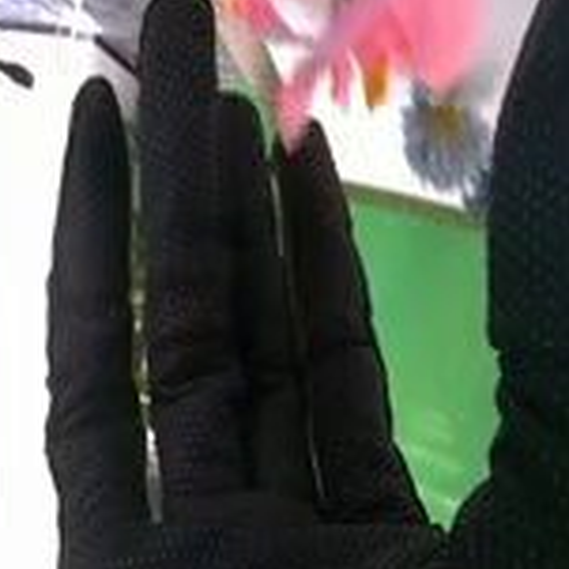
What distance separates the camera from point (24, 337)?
263.3cm

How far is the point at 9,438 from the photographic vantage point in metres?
2.661

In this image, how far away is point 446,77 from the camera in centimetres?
14.9

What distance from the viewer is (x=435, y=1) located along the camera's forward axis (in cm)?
13.0

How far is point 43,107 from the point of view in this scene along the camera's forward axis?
8.465 feet

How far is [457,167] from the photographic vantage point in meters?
0.187

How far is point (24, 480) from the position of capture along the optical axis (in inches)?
104.88

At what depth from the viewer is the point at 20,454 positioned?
8.726 feet

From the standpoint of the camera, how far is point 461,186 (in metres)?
0.190

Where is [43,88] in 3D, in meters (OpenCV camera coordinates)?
(-1.522, -0.696, 2.576)
